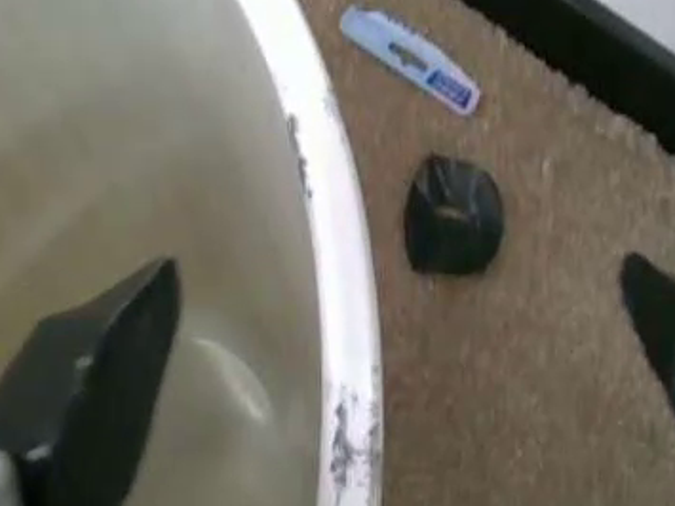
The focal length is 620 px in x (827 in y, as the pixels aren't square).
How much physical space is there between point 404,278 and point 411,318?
21 mm

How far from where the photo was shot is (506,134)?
420 millimetres

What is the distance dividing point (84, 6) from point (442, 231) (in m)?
0.257

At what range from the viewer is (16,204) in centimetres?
23.7

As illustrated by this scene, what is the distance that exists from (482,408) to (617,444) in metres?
0.077

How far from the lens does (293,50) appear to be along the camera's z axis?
0.421 ft

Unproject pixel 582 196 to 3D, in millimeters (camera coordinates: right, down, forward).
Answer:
(159, -27, 402)

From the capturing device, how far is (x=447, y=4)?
1.477 feet

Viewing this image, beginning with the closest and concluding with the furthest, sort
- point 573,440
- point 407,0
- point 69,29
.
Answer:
point 69,29, point 573,440, point 407,0

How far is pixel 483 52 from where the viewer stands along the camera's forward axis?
438 mm

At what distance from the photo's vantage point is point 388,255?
40.4cm

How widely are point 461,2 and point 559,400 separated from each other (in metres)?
0.221

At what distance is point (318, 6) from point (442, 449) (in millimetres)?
253

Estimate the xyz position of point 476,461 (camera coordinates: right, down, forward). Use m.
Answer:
(0.082, 0.093, 0.364)

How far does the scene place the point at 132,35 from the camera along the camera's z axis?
0.622 feet

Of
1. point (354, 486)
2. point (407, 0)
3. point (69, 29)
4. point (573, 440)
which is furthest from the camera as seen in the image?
point (407, 0)

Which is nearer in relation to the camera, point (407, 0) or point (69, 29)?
point (69, 29)

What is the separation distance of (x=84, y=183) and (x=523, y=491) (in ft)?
0.876

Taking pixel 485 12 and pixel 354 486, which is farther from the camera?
pixel 485 12

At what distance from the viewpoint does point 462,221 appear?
39.7cm

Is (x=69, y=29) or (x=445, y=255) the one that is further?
(x=445, y=255)

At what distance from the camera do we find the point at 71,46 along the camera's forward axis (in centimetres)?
20.1

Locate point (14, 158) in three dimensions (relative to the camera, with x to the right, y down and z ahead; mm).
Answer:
(-119, -26, 228)
